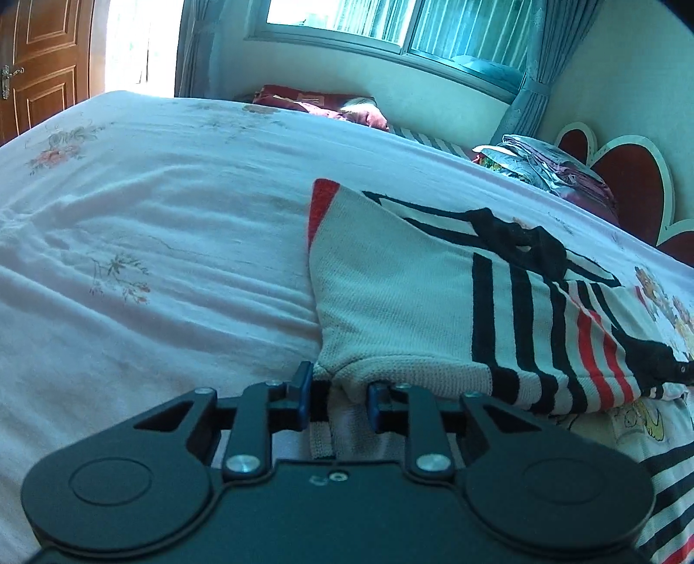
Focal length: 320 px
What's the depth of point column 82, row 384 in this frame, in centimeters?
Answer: The estimated depth of point column 82, row 384 from the camera is 12.0 cm.
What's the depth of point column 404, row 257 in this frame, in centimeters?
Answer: The estimated depth of point column 404, row 257 from the camera is 22.6 cm.
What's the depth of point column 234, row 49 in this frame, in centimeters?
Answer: The estimated depth of point column 234, row 49 from the camera is 133.2 cm.
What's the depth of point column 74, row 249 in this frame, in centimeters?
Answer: The estimated depth of point column 74, row 249 from the camera is 17.2 cm.
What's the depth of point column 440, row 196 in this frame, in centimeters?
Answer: The estimated depth of point column 440, row 196 from the camera is 36.3 cm.
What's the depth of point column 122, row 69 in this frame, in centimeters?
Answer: The estimated depth of point column 122, row 69 from the camera is 221.1 cm.
